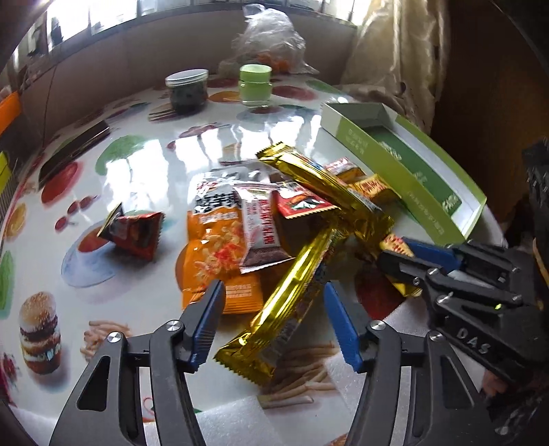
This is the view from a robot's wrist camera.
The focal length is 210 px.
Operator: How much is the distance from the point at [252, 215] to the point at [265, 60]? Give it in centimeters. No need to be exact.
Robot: The distance is about 47 centimeters.
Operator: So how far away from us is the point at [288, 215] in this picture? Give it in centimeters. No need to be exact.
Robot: About 14 centimeters.
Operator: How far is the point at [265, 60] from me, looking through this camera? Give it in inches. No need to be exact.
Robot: Looks like 15 inches.
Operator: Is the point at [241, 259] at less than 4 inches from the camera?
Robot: no
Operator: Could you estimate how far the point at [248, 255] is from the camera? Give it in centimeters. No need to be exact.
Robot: The depth is 13 centimeters.
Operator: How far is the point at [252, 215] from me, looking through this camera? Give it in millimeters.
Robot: It's about 138 millimeters away.
